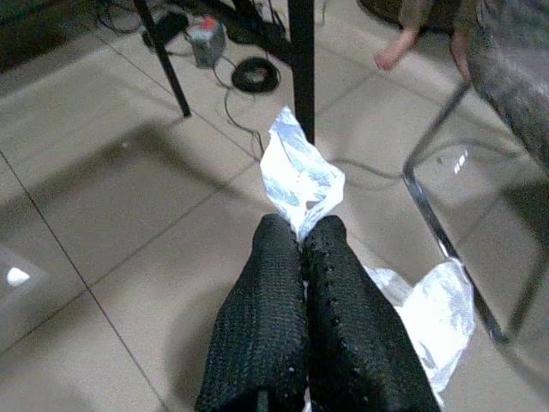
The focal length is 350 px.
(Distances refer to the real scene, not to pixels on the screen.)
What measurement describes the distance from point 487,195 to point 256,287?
36.90 inches

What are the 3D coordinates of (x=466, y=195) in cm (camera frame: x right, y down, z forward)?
(47.1, -1.9, 84.1)

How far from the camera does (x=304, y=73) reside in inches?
18.36

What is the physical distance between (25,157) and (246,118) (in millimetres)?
699

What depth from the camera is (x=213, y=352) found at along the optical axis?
5.7 centimetres

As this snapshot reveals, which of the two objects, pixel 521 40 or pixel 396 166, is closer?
pixel 521 40

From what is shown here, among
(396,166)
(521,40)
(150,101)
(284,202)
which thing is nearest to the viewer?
(284,202)

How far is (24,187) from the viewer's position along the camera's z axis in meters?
1.002

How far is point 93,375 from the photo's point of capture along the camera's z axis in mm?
714

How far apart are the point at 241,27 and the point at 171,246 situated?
1.792 feet

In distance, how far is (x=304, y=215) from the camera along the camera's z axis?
0.090 m

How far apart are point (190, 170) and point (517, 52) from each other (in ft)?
2.487

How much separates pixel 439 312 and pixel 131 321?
78.9 centimetres

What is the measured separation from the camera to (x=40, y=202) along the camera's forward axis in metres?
0.965

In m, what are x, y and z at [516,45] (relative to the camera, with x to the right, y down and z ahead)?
(0.367, -0.236, 0.518)

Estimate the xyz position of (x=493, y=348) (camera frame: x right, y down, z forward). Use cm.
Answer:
(41.8, 27.4, 65.2)

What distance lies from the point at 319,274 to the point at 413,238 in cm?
78.9

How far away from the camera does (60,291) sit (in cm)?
82.3

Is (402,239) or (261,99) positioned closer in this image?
(402,239)

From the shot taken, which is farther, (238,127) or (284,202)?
(238,127)

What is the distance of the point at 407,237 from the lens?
0.793m

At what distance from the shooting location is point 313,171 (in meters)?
0.101

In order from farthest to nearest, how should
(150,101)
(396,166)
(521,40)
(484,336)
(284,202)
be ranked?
(150,101)
(396,166)
(484,336)
(521,40)
(284,202)
